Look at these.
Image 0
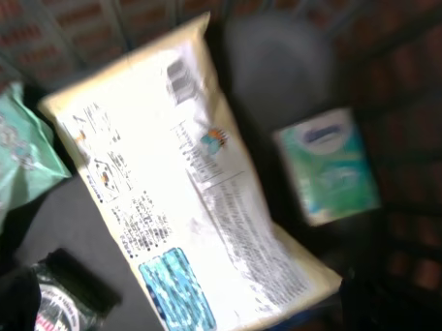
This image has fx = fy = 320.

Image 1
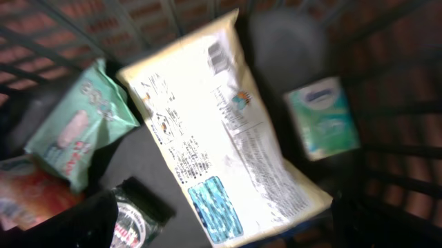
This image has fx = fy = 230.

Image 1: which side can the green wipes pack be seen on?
Left.
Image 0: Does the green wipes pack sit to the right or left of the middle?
Left.
